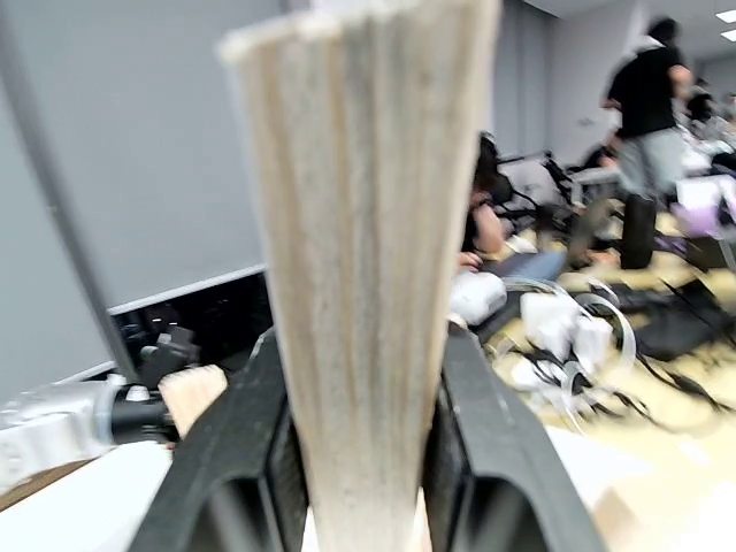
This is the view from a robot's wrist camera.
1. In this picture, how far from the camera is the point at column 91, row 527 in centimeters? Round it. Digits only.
43
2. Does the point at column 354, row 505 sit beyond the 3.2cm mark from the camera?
yes
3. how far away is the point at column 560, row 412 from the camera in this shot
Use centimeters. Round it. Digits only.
49
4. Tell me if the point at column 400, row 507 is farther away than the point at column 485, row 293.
no
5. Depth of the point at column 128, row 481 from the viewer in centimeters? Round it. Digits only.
49
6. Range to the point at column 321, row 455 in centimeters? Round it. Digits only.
6
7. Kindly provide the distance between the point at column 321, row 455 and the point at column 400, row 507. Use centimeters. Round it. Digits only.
2
